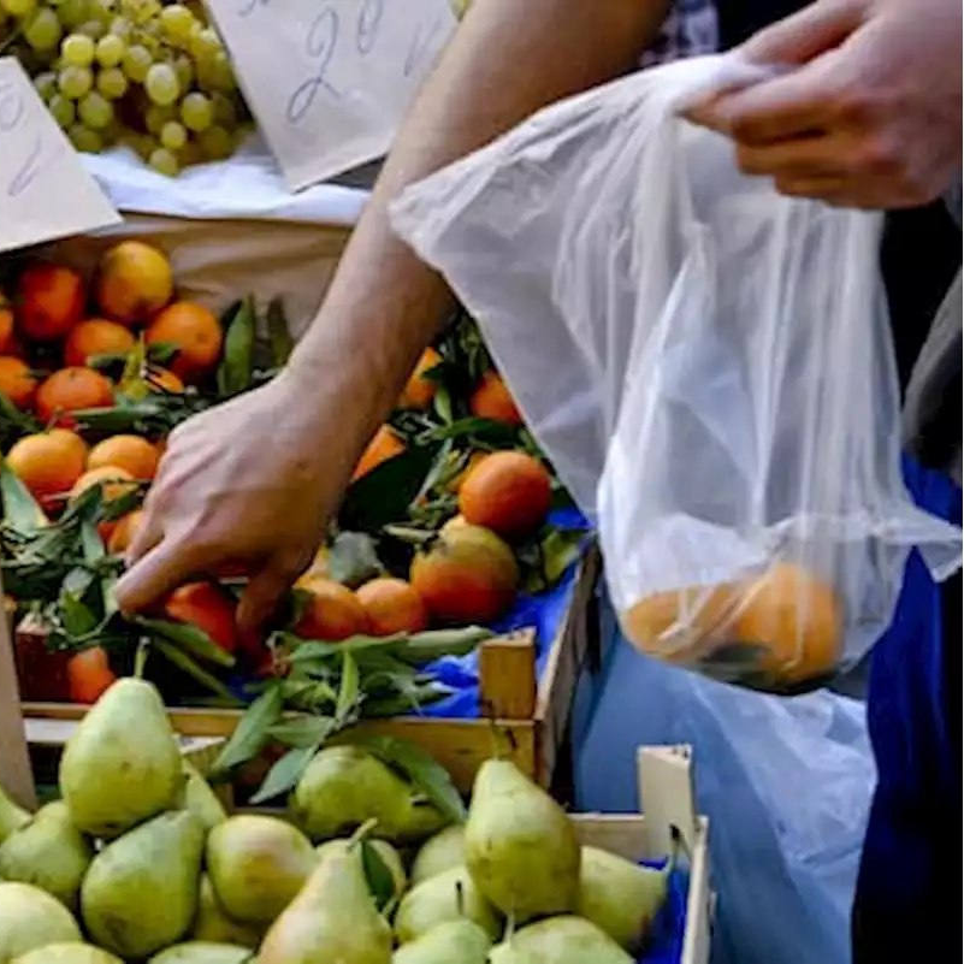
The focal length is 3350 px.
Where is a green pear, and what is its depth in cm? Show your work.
Position in the image: (521, 844)
Edges: (489, 761), (546, 915)
Size in the image = sqrt((546 - 489)^2 + (915 - 761)^2) = 164 px
Actual size: about 8.8 cm
Depth = focal length * actual size / size in the image = 3350 * 8.8 / 164 = 179.8 cm
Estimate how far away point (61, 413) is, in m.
2.38
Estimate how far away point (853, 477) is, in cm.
168.0
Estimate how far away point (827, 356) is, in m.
1.67
